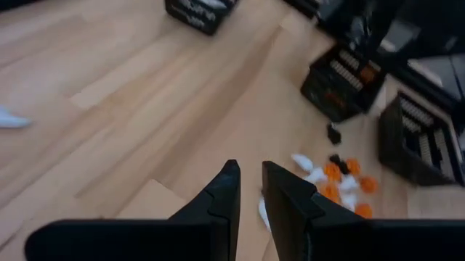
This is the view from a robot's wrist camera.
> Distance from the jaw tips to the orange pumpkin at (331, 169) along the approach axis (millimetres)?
187 millimetres.
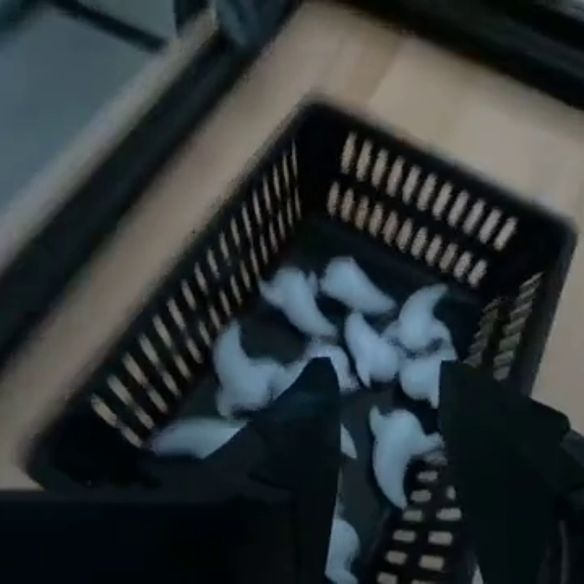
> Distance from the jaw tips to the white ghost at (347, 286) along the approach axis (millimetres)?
107 millimetres.
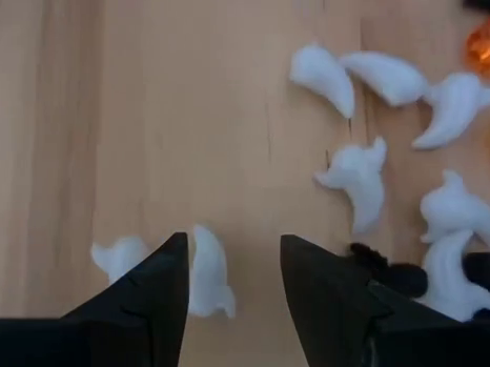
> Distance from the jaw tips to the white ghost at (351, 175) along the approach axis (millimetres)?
25 millimetres.
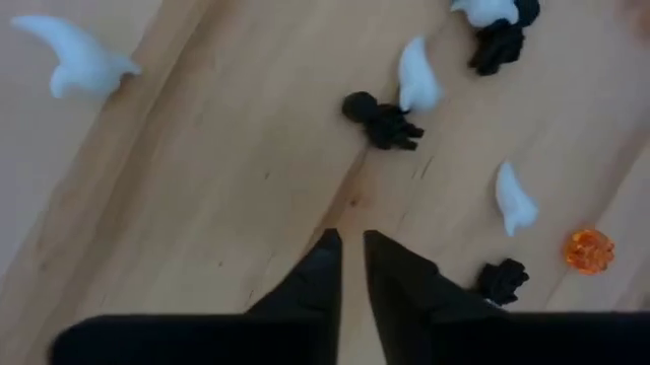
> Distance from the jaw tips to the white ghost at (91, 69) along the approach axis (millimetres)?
21 millimetres.
